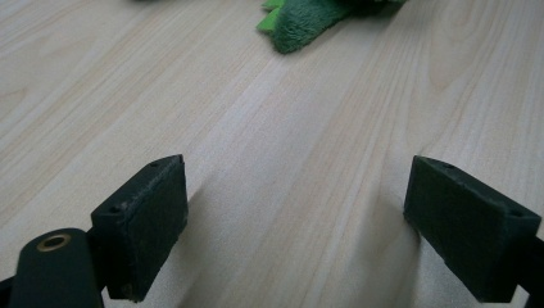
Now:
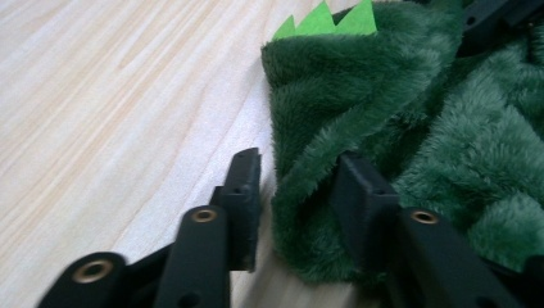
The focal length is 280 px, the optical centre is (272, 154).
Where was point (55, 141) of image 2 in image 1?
out of view
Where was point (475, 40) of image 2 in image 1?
moved
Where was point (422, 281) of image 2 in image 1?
on the gripper
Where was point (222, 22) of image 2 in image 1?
out of view
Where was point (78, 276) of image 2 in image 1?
on the gripper
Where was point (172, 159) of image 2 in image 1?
out of view
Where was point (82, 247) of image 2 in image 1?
out of view
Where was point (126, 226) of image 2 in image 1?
out of view
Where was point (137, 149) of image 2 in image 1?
out of view
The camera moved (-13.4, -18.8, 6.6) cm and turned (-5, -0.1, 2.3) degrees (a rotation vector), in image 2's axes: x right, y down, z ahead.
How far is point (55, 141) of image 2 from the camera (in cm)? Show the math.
In image 1: out of view, so can't triangulate
Depth by eye ≈ 13.0 cm
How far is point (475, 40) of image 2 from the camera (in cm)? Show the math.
In image 1: it moved, so can't triangulate
Depth by eye ≈ 10.6 cm
